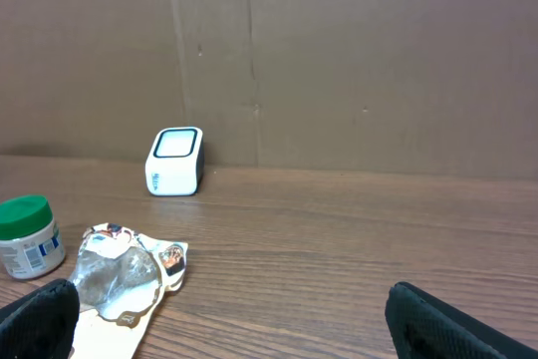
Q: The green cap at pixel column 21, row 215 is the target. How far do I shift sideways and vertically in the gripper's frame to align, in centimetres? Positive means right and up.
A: [-24.8, -12.2]
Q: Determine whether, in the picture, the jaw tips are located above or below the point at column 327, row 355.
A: above
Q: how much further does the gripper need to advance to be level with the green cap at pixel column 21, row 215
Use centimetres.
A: 24.6
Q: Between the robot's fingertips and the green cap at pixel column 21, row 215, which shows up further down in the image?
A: the robot's fingertips
